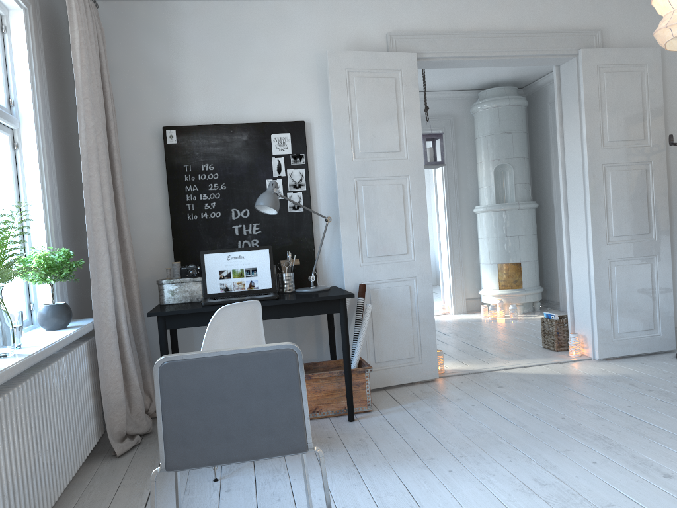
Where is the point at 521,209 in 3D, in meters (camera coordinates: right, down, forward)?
(2.17, -0.66, 6.96)

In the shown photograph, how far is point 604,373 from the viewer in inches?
162

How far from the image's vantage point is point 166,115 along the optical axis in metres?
3.93

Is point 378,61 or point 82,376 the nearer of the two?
point 82,376

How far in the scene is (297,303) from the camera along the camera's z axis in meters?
3.40

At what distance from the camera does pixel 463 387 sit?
4.02 metres

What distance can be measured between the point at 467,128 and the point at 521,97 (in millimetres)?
766

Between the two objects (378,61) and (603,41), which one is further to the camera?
(603,41)

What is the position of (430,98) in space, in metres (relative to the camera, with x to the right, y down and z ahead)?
(1.16, -2.08, 7.36)

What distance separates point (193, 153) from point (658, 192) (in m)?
3.48

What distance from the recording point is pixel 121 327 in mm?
3242

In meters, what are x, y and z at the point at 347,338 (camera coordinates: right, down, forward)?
(0.05, 0.43, 3.44)

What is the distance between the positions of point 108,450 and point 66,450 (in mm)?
743

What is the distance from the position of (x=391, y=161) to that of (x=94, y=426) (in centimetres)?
249

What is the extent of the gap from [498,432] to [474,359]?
1.78 meters

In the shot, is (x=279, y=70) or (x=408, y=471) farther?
(x=279, y=70)

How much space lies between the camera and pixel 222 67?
3981 mm

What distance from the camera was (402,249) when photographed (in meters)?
4.13

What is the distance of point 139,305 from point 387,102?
7.03 ft

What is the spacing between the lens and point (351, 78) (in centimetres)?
399

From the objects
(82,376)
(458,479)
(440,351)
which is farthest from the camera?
(440,351)

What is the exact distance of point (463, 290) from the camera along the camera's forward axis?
7482 mm

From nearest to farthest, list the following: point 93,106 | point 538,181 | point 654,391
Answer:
point 93,106 < point 654,391 < point 538,181
